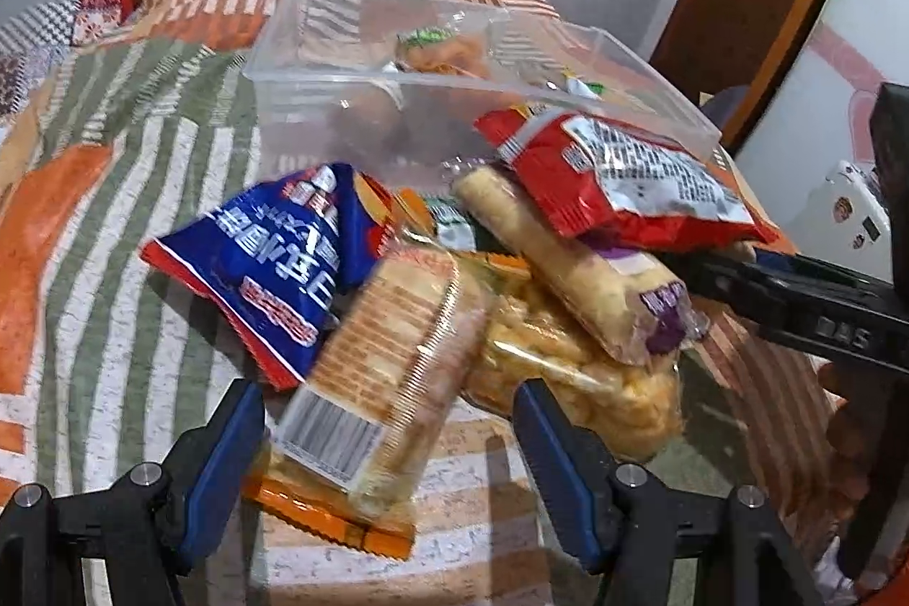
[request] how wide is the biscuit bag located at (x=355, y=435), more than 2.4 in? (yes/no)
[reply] No
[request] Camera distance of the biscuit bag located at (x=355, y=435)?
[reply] Approximately 4.4 in
